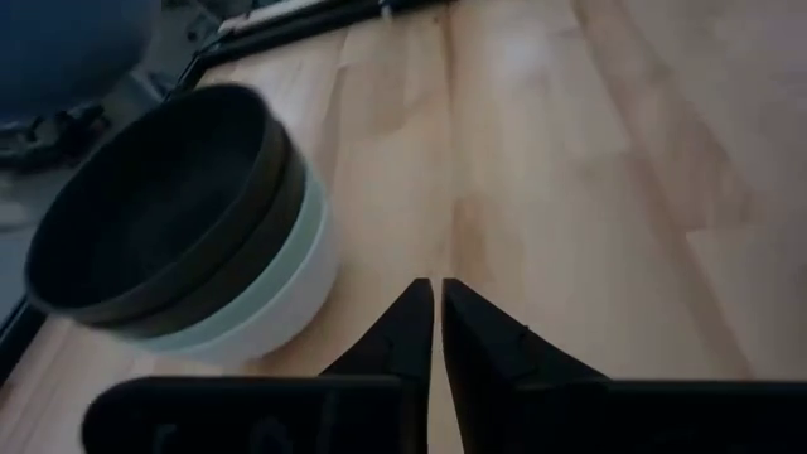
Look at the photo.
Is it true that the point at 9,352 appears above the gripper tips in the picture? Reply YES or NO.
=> NO
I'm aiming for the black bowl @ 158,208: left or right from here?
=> left
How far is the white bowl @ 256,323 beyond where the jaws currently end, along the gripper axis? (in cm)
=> 8.8cm
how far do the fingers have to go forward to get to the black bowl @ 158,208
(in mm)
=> 159mm
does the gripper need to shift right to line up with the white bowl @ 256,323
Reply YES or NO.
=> NO
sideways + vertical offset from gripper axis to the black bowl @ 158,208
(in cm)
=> left by 17.4cm, down by 2.2cm
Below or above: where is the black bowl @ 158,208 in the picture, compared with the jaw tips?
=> above
